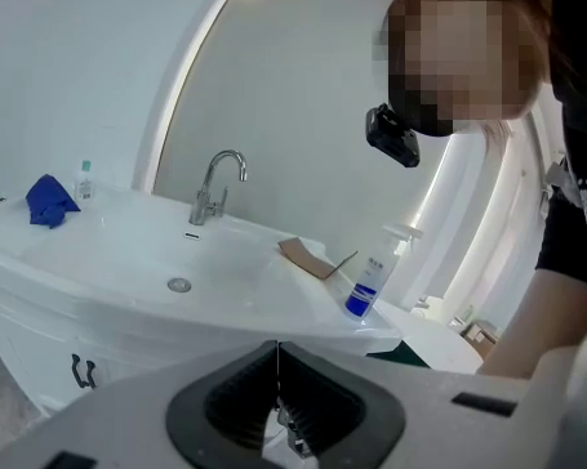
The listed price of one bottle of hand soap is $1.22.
Query: Based on this photo, what's the distance between the faucet at (x=199, y=209) and point (x=298, y=224)? Round it.
Result: approx. 0.54 m
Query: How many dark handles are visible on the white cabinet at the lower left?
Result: Two handles
Query: Estimate how far point (x=379, y=184) lies from point (x=360, y=184) in the physical scene. Round it.
Result: approx. 0.14 m
Query: Tell me how far it is between the blue-labelled pump bottle at (x=368, y=284) and the brown card at (x=305, y=259). Round it.
Result: approx. 0.28 m
Query: the depth at the brown card at (x=305, y=259)? Round it.
Result: approx. 0.67 m
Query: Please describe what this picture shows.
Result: A dark gripper is positioned in front of a white washbasin with a chrome faucet, a blue cloth, bottles and a brown card, while a person leans in at the upper right.
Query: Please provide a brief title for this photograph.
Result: Gripper Before a Bathroom Washbasin
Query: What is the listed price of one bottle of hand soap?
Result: The listed price of one bottle of hand soap is $1.22.
